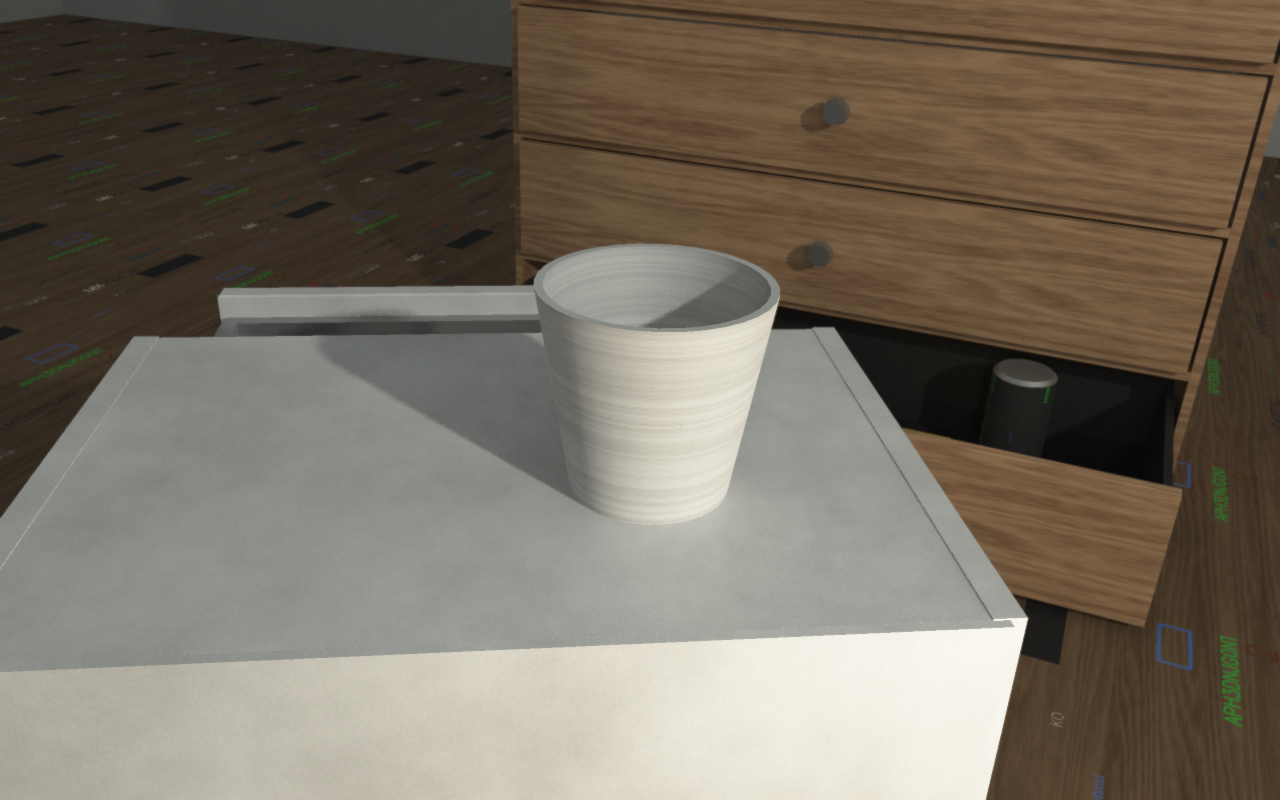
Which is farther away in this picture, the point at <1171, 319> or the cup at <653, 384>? the point at <1171, 319>
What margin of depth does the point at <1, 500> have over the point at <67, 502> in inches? roughly 30.3 in
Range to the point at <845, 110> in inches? roughly 44.3 in
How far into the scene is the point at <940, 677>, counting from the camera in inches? roughly 13.3 in
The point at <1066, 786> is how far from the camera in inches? roughly 33.1 in
